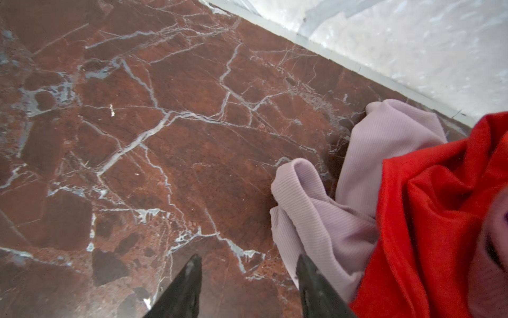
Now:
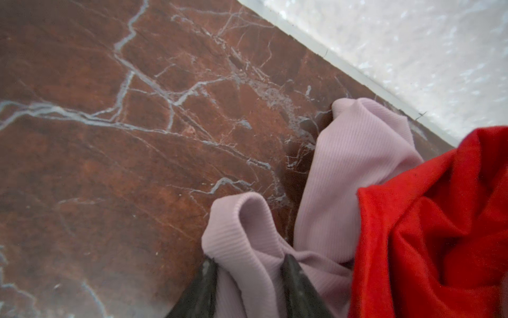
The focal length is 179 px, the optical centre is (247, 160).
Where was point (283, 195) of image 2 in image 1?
[326, 172]
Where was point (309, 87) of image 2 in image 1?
[345, 95]
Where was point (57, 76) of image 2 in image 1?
[192, 97]
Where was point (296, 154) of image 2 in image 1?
[336, 143]
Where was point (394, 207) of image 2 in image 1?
[409, 167]
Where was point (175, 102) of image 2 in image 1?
[253, 109]
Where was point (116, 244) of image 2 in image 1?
[221, 191]
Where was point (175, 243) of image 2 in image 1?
[254, 195]
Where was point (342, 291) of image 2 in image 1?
[373, 231]
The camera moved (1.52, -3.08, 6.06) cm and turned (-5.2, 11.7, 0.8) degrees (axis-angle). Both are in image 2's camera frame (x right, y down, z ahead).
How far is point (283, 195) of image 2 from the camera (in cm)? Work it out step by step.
In image 1: (326, 172)
Lens distortion: small
With the camera's turn undone = (326, 172) rotated by (5.2, -11.7, -0.8) degrees = (285, 155)
Disparity in y = 155 - 195 = -40 px
Pixels from centre = 155 - 160 = -5 px
Depth = (focal length * move down - pixels from centre * move ahead) / disparity = (179 * (-3.08) - (-5) * 6.06) / (-40) = (-551.32 - (-30.3)) / (-40) = -521.02 / (-40) = 13.0 cm
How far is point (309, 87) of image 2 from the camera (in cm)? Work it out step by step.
In image 1: (345, 95)
Lens distortion: small
With the camera's turn undone = (345, 95) rotated by (5.2, -11.7, -0.8) degrees = (303, 81)
Disparity in x = 303 - 309 = -6 px, too small to triangulate
Estimated depth ≈ 15.3 cm
